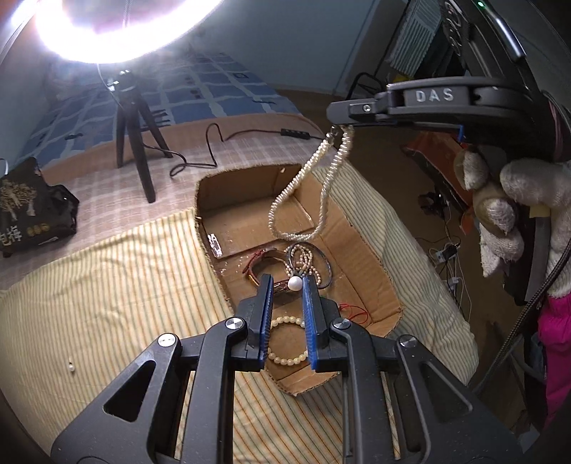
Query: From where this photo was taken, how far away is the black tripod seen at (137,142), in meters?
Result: 0.247
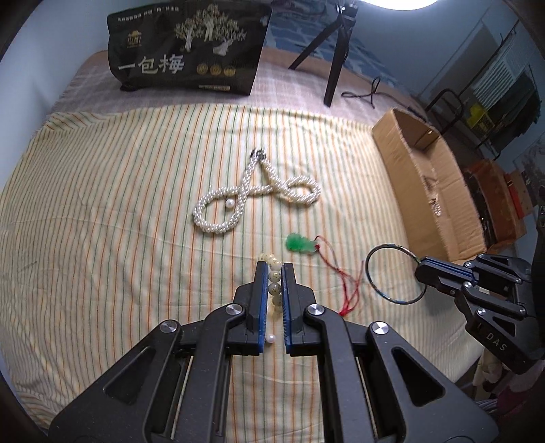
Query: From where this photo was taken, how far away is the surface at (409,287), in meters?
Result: 0.218
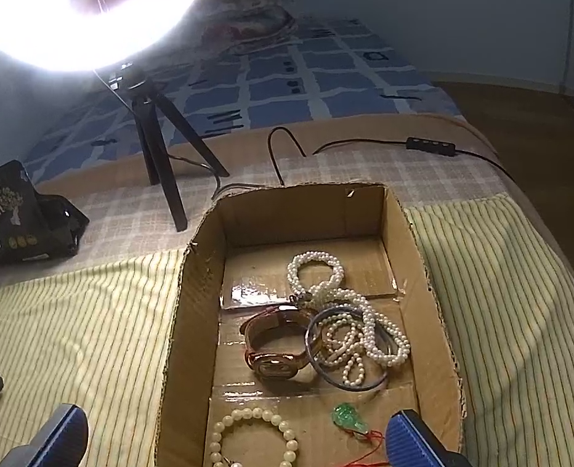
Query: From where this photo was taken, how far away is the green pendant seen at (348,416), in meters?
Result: 0.233
